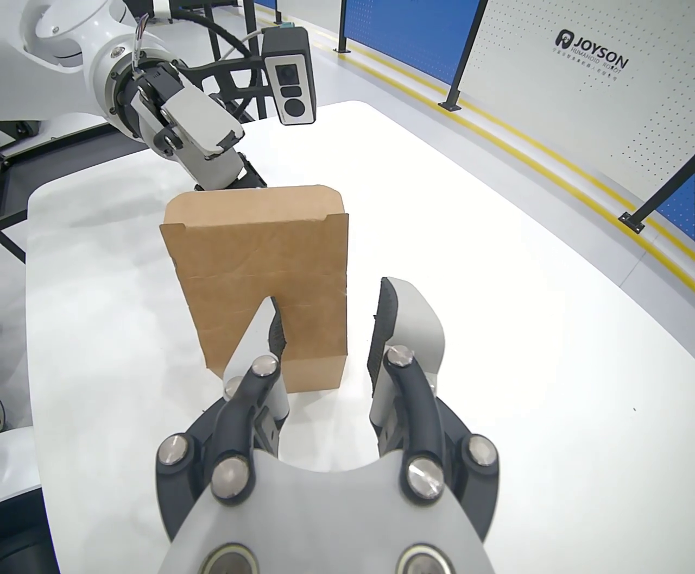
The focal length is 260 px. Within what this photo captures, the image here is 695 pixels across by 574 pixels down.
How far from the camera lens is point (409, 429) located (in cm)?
6.7

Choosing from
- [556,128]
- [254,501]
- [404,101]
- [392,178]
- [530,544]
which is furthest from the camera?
[404,101]

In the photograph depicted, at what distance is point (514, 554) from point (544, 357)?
0.17 metres

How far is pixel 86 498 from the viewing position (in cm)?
17.8

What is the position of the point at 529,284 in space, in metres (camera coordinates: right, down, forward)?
(0.231, -0.009, 0.302)

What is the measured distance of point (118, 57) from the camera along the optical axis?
0.586ft

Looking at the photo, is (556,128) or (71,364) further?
(556,128)

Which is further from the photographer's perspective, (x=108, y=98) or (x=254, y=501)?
(x=108, y=98)

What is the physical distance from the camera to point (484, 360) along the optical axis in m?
0.25

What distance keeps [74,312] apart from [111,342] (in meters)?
0.06

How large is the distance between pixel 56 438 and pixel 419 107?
7.911 ft

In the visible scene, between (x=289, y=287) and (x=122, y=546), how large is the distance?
215mm

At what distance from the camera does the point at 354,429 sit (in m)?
0.21

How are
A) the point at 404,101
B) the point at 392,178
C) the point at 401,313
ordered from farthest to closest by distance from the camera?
the point at 404,101 > the point at 392,178 > the point at 401,313

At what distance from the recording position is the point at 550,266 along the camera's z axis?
31.8cm

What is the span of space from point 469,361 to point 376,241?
0.17 meters

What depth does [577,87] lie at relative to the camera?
1.27m

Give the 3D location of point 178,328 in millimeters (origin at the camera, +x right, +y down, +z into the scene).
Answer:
(-149, 34, 250)

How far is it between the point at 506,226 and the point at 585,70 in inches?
70.17

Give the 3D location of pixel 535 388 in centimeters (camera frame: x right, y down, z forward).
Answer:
(18.9, 9.1, 23.9)

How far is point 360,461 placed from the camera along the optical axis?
8.01 inches

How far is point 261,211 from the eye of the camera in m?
0.11

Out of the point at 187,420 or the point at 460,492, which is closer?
the point at 460,492
